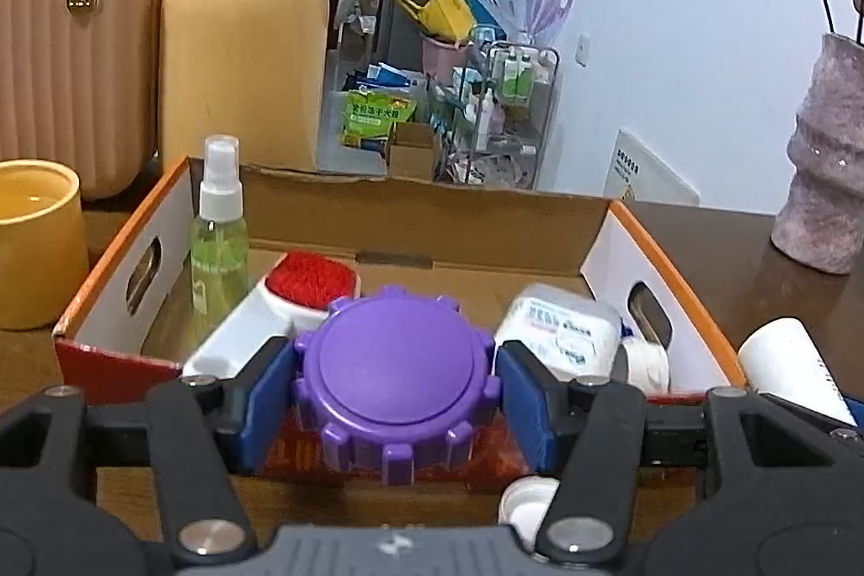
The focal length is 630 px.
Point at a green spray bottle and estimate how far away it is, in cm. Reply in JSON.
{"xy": [218, 243], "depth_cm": 31.4}
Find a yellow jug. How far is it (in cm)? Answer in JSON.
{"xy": [246, 8], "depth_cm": 43.9}
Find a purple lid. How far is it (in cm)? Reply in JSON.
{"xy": [395, 382], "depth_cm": 13.4}
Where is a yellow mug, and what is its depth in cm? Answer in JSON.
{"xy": [2, 243], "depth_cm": 30.6}
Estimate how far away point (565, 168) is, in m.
1.945
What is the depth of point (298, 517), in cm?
25.4
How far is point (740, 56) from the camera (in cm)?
106.6
